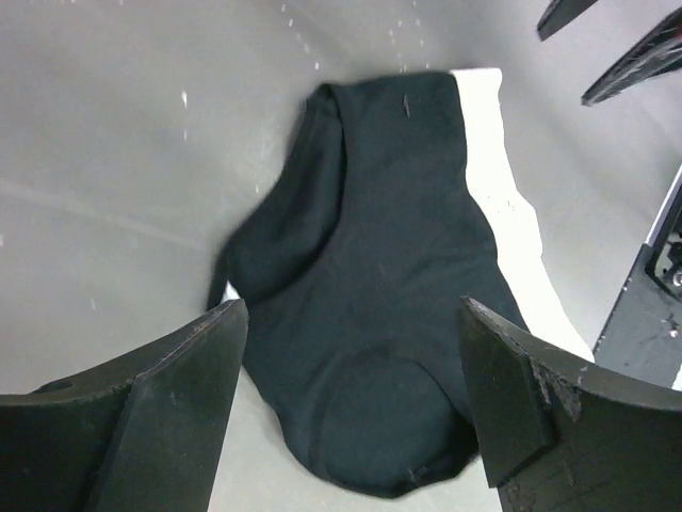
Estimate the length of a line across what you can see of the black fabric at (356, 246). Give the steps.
Real size: about 26.8 cm
Endpoints: (313, 94), (423, 484)
Size in the image = sqrt((423 - 313)^2 + (484 - 94)^2) = 405 px
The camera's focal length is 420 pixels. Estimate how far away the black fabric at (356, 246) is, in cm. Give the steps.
Distance from the camera = focal length * real size / size in the image = 420 * 26.8 / 405 = 27.8 cm
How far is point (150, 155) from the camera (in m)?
0.218
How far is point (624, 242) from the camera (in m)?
0.376
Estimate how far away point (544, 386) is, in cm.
8.1
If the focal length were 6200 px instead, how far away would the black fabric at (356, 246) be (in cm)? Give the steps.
Distance from the camera = focal length * real size / size in the image = 6200 * 26.8 / 405 = 410.3 cm
